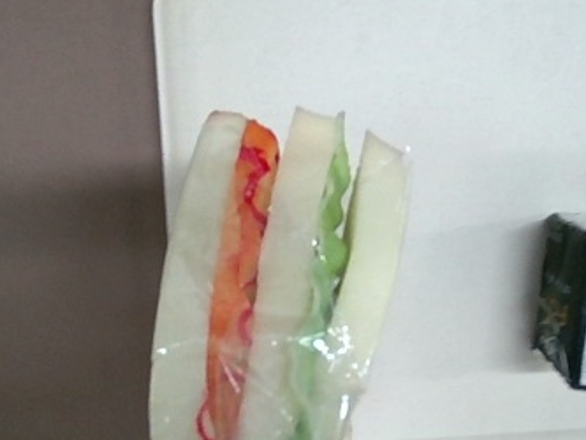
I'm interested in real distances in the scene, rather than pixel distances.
Euclidean distance pixel (553, 393) to pixel (29, 73) = 30 centimetres
pixel (277, 92) depth (from camera) = 32 centimetres
spatial distance pixel (347, 289) to pixel (454, 58) = 22 centimetres
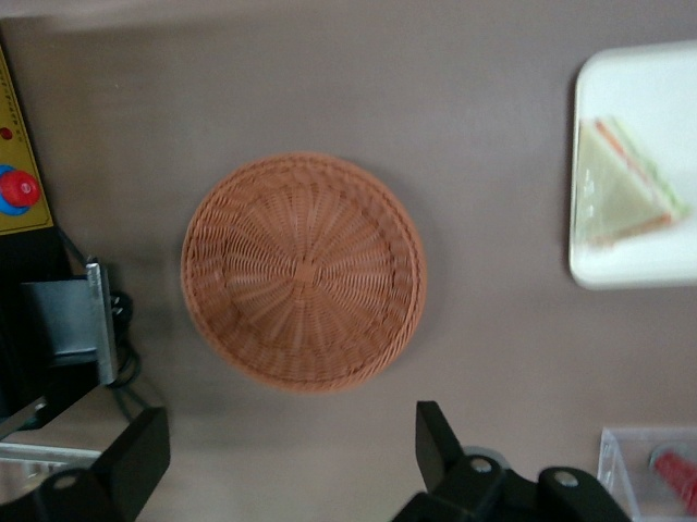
Euclidean distance pixel (670, 24) to pixel (70, 411) = 93 centimetres
pixel (670, 24) depth (from camera) = 46 centimetres
spatial distance pixel (479, 107) to pixel (330, 377) = 38 centimetres
